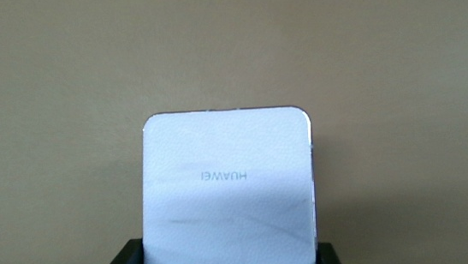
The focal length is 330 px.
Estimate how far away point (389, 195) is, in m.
0.23
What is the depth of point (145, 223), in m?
0.14
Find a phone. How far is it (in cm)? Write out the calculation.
Location: (229, 211)
Opposite edges: (143, 212), (315, 209)
Size in the image = √((315 - 143)² + (212 - 209)²) = 172 px
True size ≈ 7.4 cm
Distance from the camera = focal length · true size / size in the image = 330 · 7.4 / 172 = 14.2 cm
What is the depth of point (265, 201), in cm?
13.9
